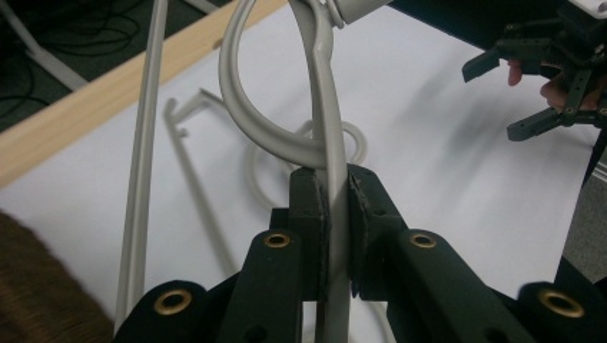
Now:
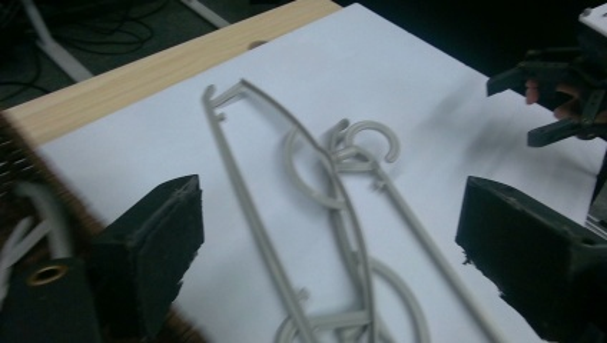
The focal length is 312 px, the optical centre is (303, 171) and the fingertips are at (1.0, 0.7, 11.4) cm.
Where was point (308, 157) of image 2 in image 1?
[272, 167]
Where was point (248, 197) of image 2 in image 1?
[212, 218]
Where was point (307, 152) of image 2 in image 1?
[271, 161]
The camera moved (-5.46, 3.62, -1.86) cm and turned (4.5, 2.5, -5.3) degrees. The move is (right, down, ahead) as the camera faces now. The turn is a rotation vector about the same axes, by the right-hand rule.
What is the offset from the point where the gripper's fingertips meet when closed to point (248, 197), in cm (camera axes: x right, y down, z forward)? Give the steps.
In image 1: (212, 218)
Lens distortion: small
Corrected for the turn = (212, 218) rotated by (-4.5, -2.5, 5.3) degrees = (190, 235)
Disparity in x = 190 - 248 = -58 px
Pixels from centre = 190 - 303 = -113 px
Depth = (focal length * move right - pixels from centre * move ahead) / disparity = (312 * (-5.46) - (-113) * (-1.86)) / (-58) = (-1703.52 - 210.18) / (-58) = -1913.7 / (-58) = 33.0 cm
Right of the camera = (x - centre x) * depth / focal length = (248 - 303) * 33.0 / 312 = -5.8 cm
Down from the camera = (y - centre y) * depth / focal length = (197 - 171) * 33.0 / 312 = 2.8 cm
Offset = (right, down, depth) - fingertips = (-5.8, 2.8, 33.0) - (1.0, 0.7, 11.4) = (-6.8, 2.1, 21.6) cm
Between the fingers? no
